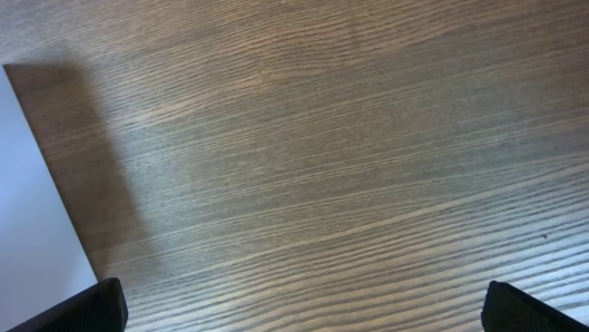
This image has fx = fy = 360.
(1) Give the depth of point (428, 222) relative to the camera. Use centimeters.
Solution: I'd estimate 27.0 cm.
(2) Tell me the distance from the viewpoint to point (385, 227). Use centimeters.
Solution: Roughly 27.3 cm.
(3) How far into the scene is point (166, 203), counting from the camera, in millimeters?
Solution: Estimated at 284 mm.
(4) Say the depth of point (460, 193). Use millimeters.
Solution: About 267 mm from the camera.
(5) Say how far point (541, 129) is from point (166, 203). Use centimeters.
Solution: About 28.8 cm apart.
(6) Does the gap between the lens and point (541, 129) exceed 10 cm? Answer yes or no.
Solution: Yes.
